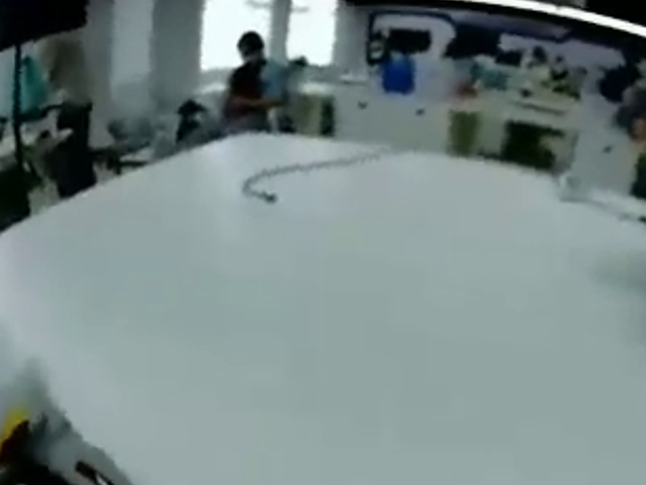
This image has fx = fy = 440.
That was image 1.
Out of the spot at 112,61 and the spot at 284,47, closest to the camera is the spot at 112,61.
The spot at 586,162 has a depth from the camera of 2.19m.
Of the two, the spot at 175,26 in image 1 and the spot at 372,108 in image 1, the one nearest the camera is the spot at 372,108 in image 1.
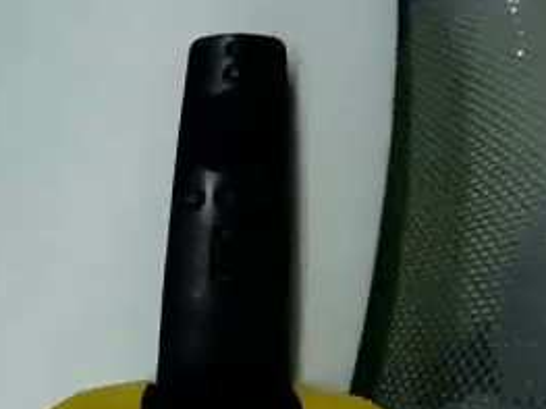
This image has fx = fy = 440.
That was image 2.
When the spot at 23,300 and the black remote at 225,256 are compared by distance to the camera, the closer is the black remote at 225,256.
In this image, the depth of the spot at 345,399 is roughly 0.10m.
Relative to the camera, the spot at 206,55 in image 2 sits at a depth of 0.13m.
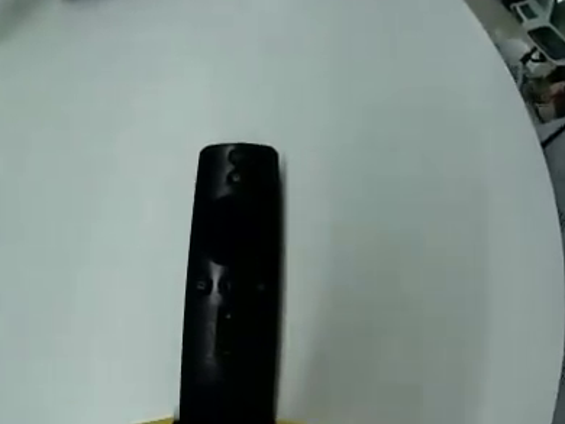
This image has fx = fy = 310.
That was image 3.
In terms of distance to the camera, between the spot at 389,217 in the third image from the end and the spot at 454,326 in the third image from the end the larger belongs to the spot at 389,217 in the third image from the end.
